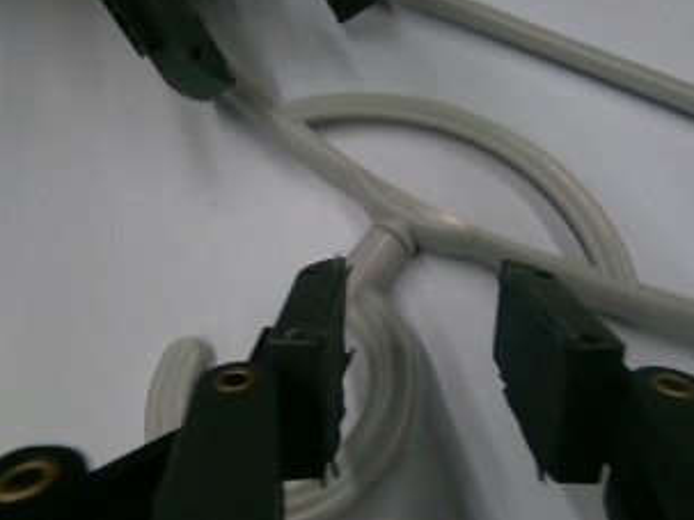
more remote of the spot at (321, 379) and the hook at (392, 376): The hook at (392, 376).
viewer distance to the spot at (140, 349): 133 mm.
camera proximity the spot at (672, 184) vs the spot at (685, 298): The spot at (685, 298).
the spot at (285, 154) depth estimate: 168 mm.
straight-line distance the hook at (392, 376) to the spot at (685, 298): 72 mm.
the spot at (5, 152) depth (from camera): 175 mm.
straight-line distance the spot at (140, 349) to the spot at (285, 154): 76 mm.
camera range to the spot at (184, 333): 135 mm.
